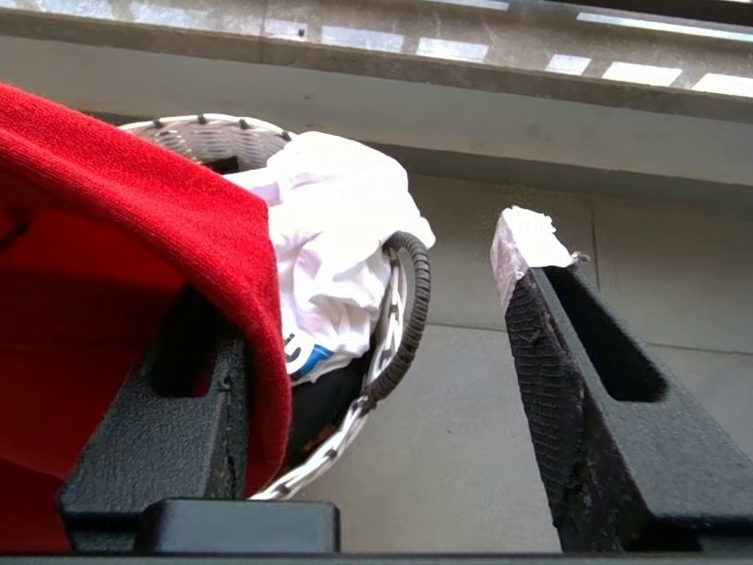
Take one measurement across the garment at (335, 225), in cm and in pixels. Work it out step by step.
Physical size ~ 18.4 cm
Opposite edges: (306, 132), (371, 335)
Apparent size = sqrt((371 - 306)**2 + (335 - 132)**2) = 213 px
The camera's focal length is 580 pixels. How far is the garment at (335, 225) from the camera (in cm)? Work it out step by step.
Depth = focal length * physical size / apparent size = 580 * 18.4 / 213 = 50.1 cm
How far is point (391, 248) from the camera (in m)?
0.47
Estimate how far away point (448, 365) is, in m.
0.81
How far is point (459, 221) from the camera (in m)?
0.89
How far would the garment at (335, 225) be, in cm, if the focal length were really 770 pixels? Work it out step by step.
Depth = focal length * physical size / apparent size = 770 * 18.4 / 213 = 66.5 cm
